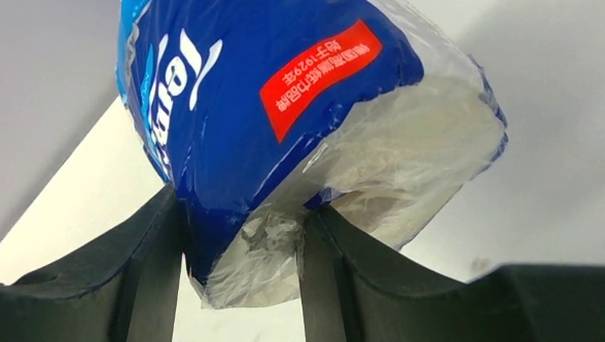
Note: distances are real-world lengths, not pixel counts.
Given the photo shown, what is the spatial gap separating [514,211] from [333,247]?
0.717ft

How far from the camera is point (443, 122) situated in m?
0.120

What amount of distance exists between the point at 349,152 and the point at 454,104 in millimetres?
30

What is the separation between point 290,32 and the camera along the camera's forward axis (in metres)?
0.106

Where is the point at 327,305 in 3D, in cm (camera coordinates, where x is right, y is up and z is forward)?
(0.5, -2.7, 9.4)

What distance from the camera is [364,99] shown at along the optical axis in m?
0.098

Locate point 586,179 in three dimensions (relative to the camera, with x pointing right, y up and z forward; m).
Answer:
(0.156, -0.004, 0.265)

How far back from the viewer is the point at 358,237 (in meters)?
0.102

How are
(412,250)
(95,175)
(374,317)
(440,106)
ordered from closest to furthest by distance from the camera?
1. (374,317)
2. (440,106)
3. (412,250)
4. (95,175)

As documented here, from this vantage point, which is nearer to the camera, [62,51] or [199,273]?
[199,273]

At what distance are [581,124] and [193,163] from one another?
245mm

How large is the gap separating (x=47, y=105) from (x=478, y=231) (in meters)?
0.448

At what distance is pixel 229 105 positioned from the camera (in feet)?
0.357

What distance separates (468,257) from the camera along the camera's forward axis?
28.7 centimetres

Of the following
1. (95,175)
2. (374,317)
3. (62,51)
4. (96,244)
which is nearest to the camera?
(374,317)

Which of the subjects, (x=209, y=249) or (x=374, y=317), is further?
(x=209, y=249)

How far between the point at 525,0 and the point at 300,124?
268 mm

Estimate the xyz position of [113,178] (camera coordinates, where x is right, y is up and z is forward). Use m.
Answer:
(-0.211, -0.008, 0.480)

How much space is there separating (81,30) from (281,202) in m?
0.420

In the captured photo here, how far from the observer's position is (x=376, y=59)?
0.100 m

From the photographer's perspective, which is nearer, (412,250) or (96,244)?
(96,244)

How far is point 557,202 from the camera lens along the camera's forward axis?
0.270 m

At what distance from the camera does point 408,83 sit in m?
0.101
